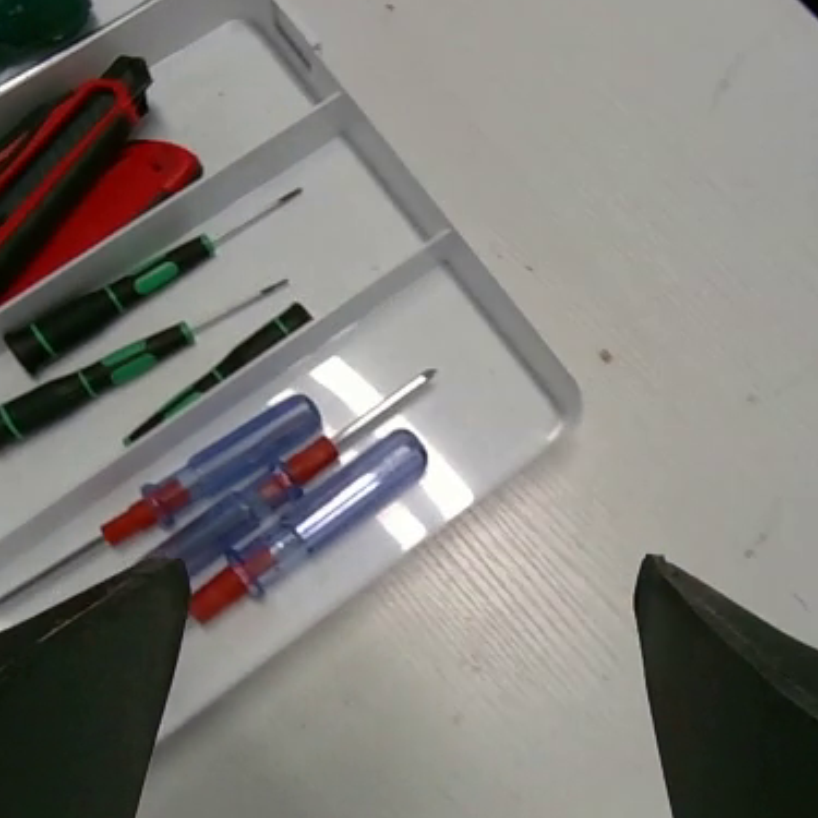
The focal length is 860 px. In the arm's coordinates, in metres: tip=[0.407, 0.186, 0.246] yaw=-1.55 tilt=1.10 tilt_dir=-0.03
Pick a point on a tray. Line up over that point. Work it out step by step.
Tray: pixel (404, 302)
Where the gripper would land: (386, 630)
Offset right in the image ≈ 0.005 m
Offset up in the image ≈ 0.150 m
Image right, in the arm's axes = (cos(yaw), sin(yaw)) = (cos(-1.55), sin(-1.55)) = (0.021, -1.000)
Image up, in the arm's axes = (-sin(yaw), cos(yaw)) = (1.000, 0.021)
Move = offset right × image right + offset up × image up = 0.005 × (0.021, -1.000) + 0.150 × (1.000, 0.021) = (0.150, -0.002) m
New position = tip + move = (0.407, 0.186) + (0.150, -0.002) = (0.557, 0.184) m
Length of the move = √(0.150² + (-0.002)²) = 0.150 m
Lined up before the move (within 0.02 m)? 0.150 ≥ 0.02, so no
